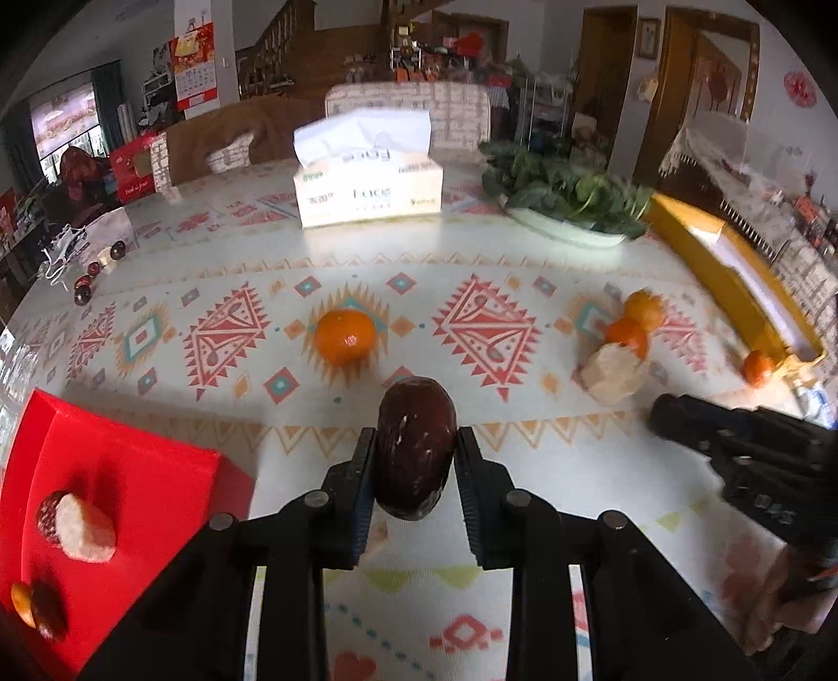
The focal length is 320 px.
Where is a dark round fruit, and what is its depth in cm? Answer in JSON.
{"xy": [417, 417], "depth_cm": 10.1}
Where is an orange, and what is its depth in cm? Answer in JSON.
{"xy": [344, 334], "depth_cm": 16.3}
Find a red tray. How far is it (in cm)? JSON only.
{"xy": [158, 488], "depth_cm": 11.9}
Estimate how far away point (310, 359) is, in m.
0.182
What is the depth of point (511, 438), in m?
0.154
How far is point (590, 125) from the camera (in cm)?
234.4
